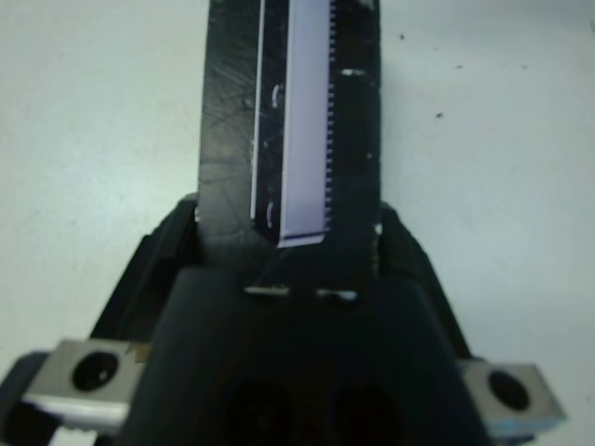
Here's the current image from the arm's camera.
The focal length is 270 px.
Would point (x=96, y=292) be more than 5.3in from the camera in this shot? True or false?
False
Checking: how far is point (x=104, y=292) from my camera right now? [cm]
About 8.9cm
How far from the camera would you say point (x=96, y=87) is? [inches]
About 3.8in
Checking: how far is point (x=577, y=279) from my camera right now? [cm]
About 10.8cm
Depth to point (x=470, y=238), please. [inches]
About 4.2in
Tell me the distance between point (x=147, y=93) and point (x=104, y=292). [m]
About 0.071m
